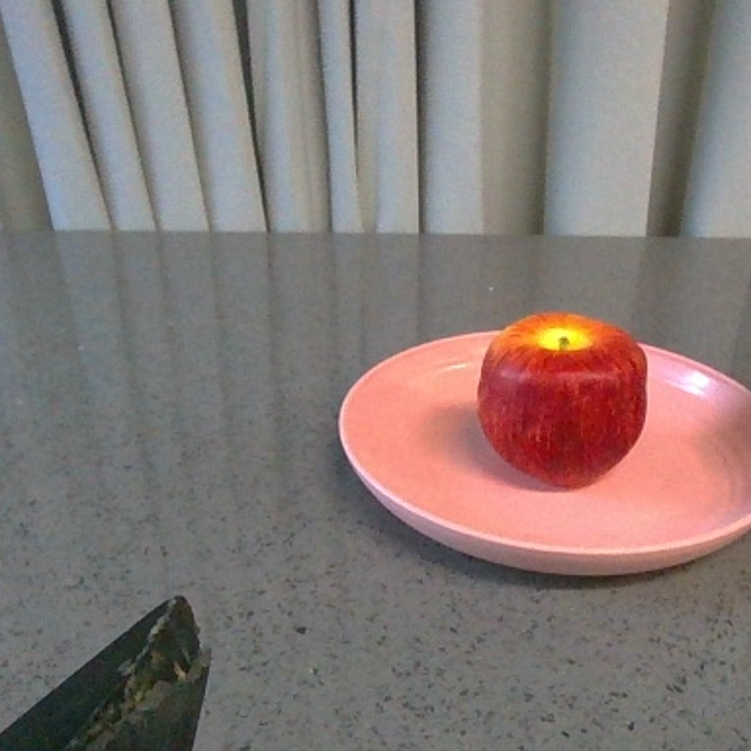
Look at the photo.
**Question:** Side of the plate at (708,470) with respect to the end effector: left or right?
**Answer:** Right

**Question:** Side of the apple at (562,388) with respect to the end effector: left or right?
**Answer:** Right

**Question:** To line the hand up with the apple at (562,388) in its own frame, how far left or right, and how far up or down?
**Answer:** Right by 0.038 meters / down by 0.064 meters

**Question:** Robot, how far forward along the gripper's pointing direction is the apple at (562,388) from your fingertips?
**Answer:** Approximately 0.196 meters

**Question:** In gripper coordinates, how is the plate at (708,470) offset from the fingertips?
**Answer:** Right by 0.111 meters / down by 0.115 meters / forward by 0.217 meters

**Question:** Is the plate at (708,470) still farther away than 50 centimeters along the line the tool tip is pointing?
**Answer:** No

